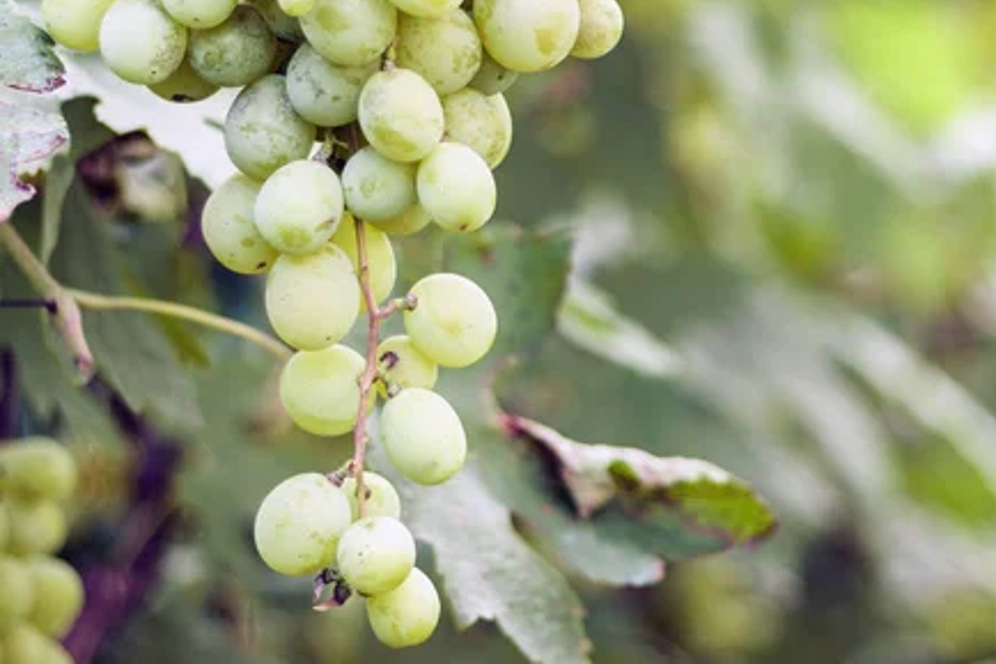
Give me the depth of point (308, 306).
0.394 metres
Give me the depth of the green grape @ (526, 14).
0.404 metres
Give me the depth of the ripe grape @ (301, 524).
0.387 metres
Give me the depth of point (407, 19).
0.405 metres
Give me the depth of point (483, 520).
0.507 metres
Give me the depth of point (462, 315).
0.408 metres
